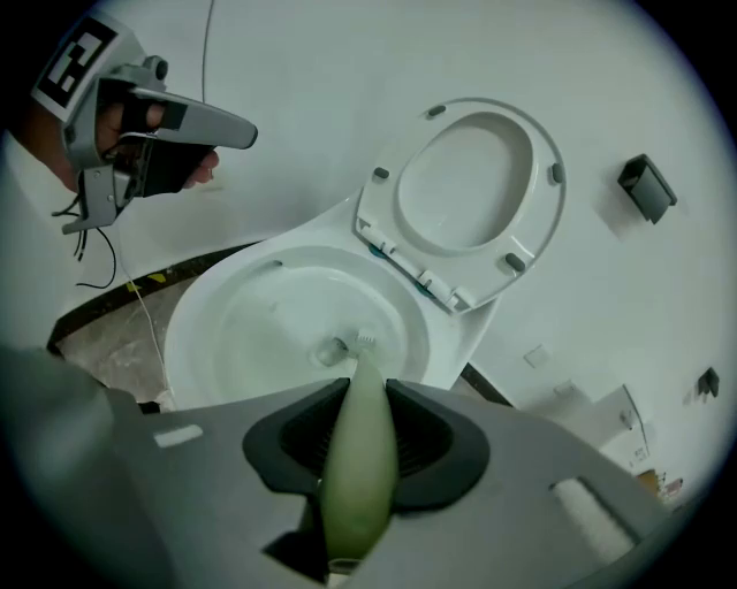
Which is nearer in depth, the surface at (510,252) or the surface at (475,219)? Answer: surface at (510,252)
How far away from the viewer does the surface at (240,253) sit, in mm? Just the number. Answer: 237
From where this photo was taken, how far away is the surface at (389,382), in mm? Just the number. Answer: 101
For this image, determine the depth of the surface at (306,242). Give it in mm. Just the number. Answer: 324
